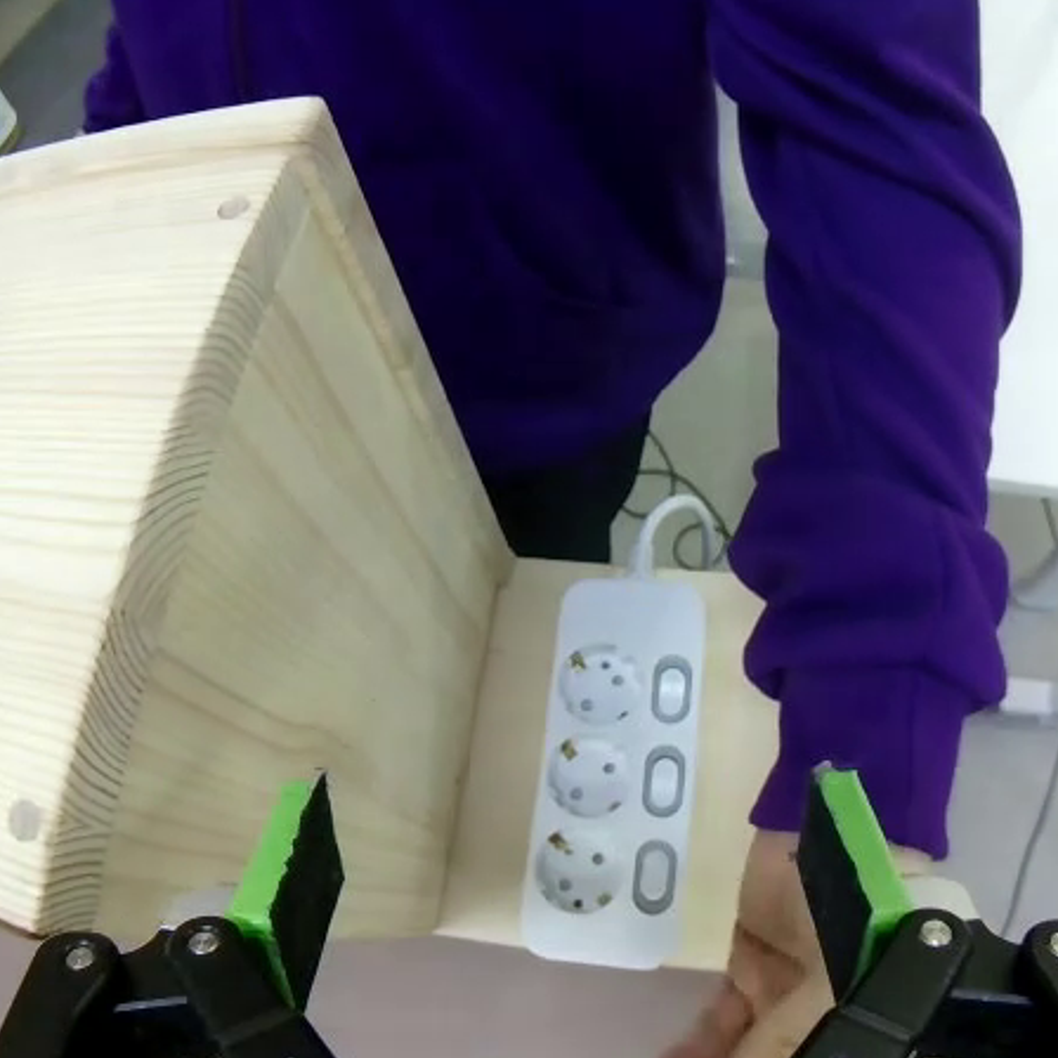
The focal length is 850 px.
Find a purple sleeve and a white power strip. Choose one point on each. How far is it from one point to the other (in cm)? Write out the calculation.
Purple sleeve: pixel (872, 563), depth ≈ 26.8 cm
White power strip: pixel (605, 872), depth ≈ 34.8 cm
Offset in the image plane ≈ 15.6 cm
Depth offset = 34.8 − 26.8 = 8.0 cm
Total distance = √(offset in the image plane² + depth offset²) = √(15.6² + 8.0²) = 17.5 cm
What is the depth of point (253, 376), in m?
0.18
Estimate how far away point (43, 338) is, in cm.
17.3
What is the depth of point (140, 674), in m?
0.15
